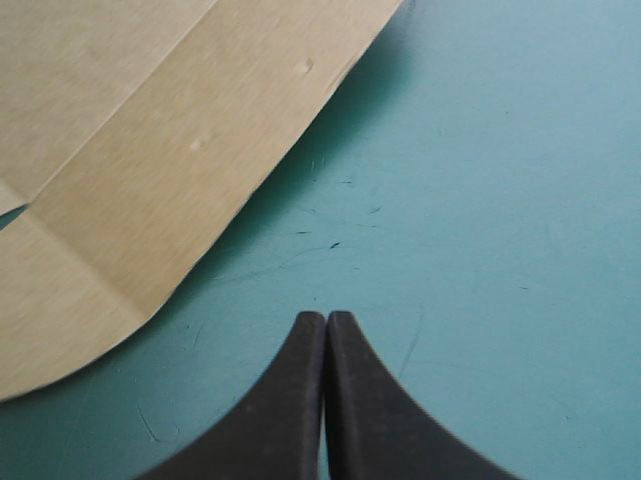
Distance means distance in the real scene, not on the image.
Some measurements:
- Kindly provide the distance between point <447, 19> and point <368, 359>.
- 33.0 cm
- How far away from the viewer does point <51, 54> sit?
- 30.4 cm
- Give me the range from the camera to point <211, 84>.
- 30.4 cm
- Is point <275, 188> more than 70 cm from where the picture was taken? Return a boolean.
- False
